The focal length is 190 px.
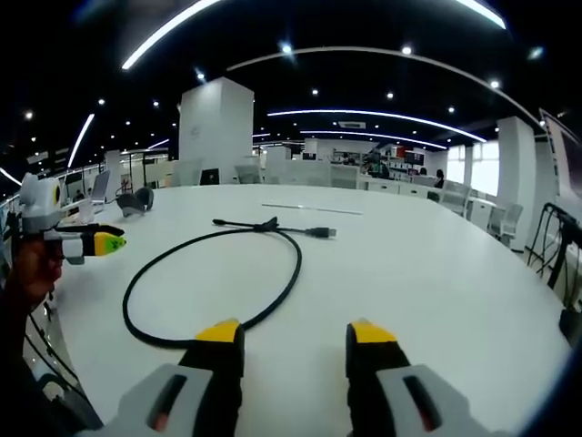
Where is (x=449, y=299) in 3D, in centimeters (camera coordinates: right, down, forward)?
(17.5, 7.6, 15.1)

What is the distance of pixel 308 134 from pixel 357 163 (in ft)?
6.03

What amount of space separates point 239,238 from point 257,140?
644.7 cm

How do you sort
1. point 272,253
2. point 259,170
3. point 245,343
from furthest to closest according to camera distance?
point 259,170 > point 272,253 > point 245,343

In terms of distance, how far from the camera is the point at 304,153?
5806 millimetres

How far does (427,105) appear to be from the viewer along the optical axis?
2948 mm

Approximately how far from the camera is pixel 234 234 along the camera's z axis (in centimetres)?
34.1

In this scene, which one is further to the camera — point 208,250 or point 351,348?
point 208,250

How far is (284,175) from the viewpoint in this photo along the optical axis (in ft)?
4.22

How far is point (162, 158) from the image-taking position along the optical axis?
505.1cm

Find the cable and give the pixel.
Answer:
(297, 264)

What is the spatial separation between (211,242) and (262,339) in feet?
0.71

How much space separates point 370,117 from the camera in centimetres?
481.7

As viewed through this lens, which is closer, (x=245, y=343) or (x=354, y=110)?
(x=245, y=343)

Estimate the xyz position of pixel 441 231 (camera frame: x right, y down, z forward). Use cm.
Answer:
(36.5, 0.0, 36.8)

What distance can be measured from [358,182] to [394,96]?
3.05 m

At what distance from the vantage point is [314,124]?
216.71 inches

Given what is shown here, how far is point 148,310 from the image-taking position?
0.14 meters
